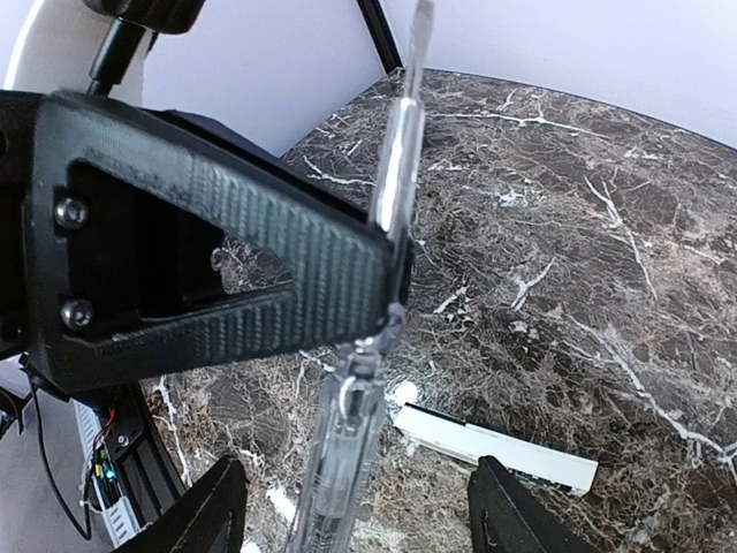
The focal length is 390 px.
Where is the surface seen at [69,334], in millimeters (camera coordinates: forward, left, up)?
(70, 63, -13)

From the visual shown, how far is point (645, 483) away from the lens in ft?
0.67

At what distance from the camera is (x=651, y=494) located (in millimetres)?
197

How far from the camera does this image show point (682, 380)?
0.761ft

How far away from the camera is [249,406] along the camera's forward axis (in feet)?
1.21

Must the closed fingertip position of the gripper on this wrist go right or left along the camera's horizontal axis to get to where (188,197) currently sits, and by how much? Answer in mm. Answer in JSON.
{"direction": "left", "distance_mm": 31}

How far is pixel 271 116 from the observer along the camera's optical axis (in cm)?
65.9

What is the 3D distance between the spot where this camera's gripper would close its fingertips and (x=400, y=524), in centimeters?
21.4

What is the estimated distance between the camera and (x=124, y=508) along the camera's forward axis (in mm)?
335

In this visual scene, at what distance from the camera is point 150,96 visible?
0.51 m

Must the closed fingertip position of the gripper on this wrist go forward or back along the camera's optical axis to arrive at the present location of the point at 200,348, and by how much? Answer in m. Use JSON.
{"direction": "back", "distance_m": 0.021}

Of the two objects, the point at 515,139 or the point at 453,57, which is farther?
the point at 453,57

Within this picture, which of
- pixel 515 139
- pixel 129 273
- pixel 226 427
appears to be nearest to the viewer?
pixel 129 273

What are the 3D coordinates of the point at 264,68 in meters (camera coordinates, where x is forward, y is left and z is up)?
(0.609, 0.162, 0.362)

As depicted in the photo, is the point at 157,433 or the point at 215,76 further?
the point at 215,76

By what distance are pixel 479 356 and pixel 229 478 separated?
27.2cm

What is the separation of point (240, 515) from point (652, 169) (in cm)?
49.4

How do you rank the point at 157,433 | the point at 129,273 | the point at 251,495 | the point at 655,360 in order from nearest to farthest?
the point at 129,273 → the point at 655,360 → the point at 251,495 → the point at 157,433

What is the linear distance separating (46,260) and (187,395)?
389 millimetres

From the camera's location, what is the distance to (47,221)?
2.52 inches

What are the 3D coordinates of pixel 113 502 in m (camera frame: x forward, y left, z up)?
(0.347, 0.284, -0.262)

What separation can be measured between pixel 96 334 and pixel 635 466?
0.32 m

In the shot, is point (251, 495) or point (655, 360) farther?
point (251, 495)

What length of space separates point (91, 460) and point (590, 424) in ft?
1.81

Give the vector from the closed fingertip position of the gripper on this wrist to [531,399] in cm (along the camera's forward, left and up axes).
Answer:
(18.6, -13.6, -4.4)

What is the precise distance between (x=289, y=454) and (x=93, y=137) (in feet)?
1.05

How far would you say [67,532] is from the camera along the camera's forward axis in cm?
33.5
